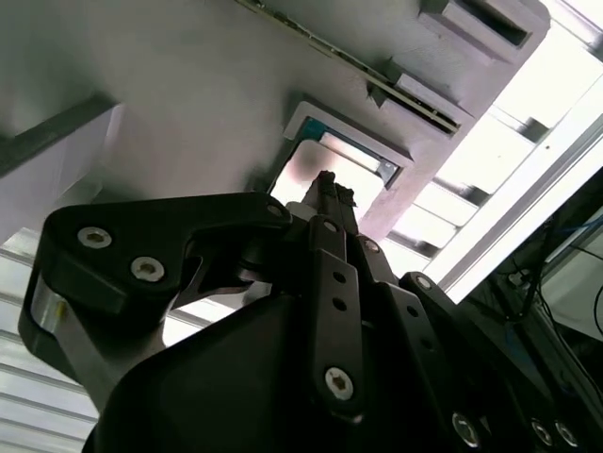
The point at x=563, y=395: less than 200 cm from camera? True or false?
true
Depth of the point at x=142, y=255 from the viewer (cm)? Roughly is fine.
approximately 7 cm
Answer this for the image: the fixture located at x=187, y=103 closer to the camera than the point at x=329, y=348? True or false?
false
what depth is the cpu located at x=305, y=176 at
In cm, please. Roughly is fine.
approximately 17 cm
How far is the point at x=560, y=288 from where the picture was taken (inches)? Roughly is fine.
approximately 45 in
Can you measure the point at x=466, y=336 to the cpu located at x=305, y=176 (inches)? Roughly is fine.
approximately 4 in
